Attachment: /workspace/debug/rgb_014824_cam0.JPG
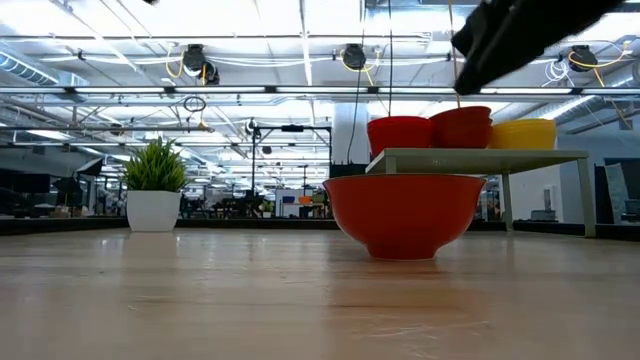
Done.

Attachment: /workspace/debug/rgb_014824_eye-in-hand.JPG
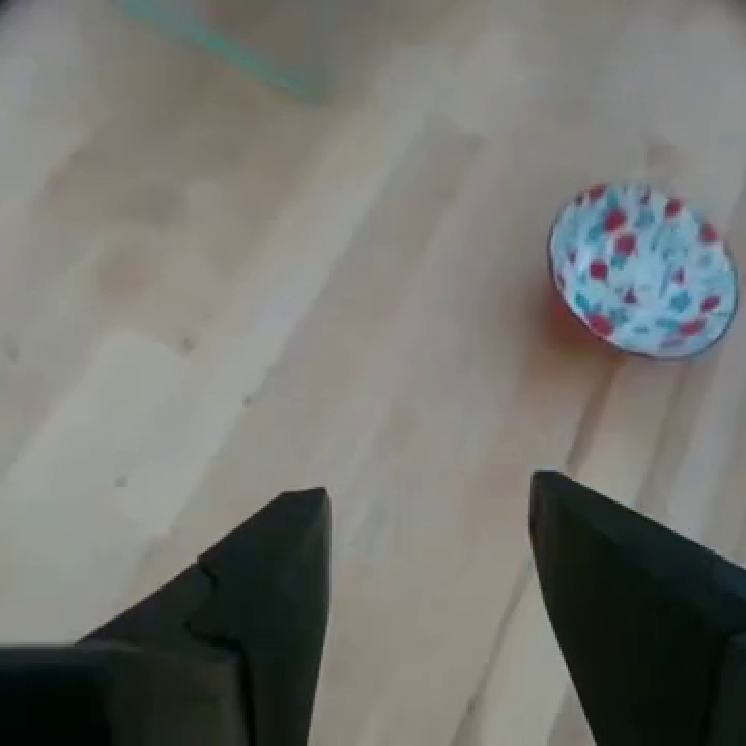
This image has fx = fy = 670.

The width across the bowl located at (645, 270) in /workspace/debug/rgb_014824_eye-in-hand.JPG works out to 113 mm.
